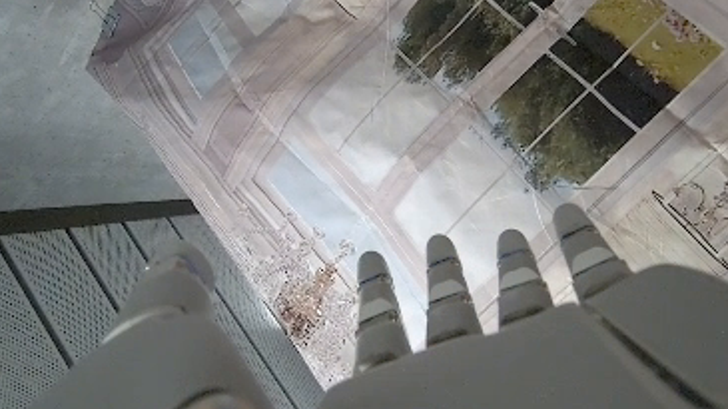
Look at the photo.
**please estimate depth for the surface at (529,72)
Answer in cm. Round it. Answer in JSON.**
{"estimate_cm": 57}

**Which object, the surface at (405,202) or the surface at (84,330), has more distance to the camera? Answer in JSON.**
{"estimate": "surface at (84,330)"}

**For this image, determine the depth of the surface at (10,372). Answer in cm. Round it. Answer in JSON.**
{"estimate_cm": 110}

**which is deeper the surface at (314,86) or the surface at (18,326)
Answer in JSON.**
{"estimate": "surface at (18,326)"}

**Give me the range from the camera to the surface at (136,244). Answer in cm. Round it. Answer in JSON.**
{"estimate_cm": 163}

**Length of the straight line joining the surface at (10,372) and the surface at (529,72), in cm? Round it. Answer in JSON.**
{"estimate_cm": 130}

